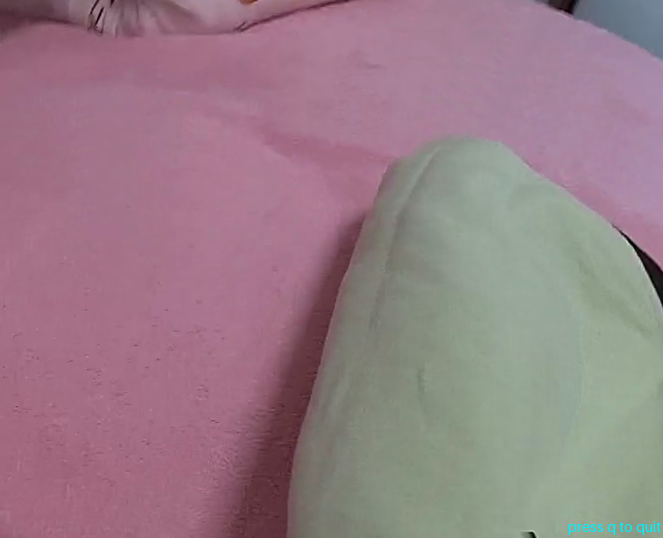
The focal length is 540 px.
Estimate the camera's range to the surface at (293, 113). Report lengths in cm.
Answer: 34.0 centimeters
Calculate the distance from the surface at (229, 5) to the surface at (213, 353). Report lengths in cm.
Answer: 38.0 centimeters
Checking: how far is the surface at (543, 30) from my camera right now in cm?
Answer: 75.4 centimeters
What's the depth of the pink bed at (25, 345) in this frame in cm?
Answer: 17.8 centimeters
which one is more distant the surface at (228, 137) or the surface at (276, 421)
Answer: the surface at (228, 137)
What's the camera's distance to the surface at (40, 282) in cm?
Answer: 20.2 centimeters
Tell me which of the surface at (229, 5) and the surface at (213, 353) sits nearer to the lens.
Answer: the surface at (213, 353)
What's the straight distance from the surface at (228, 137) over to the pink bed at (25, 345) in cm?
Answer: 16.9 centimeters
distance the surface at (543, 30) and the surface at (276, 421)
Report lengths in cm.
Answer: 80.2 centimeters
